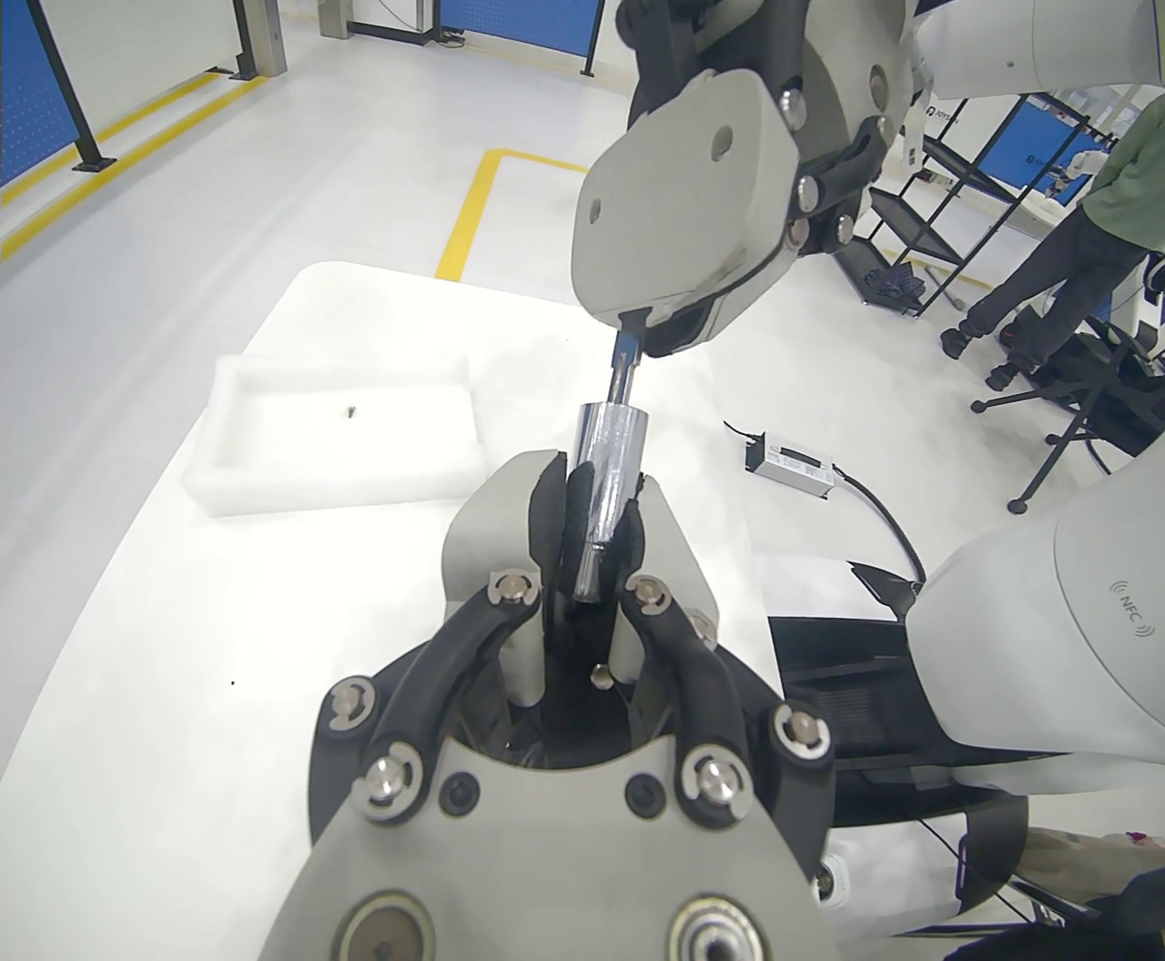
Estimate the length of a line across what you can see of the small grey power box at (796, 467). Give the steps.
Physical size ≈ 29.3 cm
Edge pixels: (747, 447), (834, 483)
Size in pixels = √((834 - 747)² + (483 - 447)²) = 94 px
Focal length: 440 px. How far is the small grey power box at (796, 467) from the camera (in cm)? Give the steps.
Depth = focal length × physical size / size in pixels = 440 × 29.3 / 94 = 137.1 cm
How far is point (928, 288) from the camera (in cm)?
259.9
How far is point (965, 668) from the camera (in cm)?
37.4
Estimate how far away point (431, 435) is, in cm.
46.1
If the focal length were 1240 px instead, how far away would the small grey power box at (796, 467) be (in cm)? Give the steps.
Depth = focal length × physical size / size in pixels = 1240 × 29.3 / 94 = 386.5 cm
